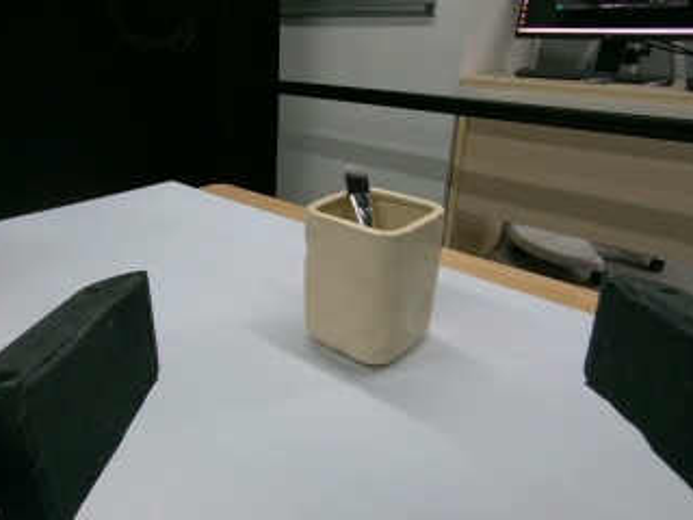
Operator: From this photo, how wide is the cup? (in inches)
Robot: 3.7 in
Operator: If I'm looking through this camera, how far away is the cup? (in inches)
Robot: 11.8 in
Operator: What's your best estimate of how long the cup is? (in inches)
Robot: 5.3 in
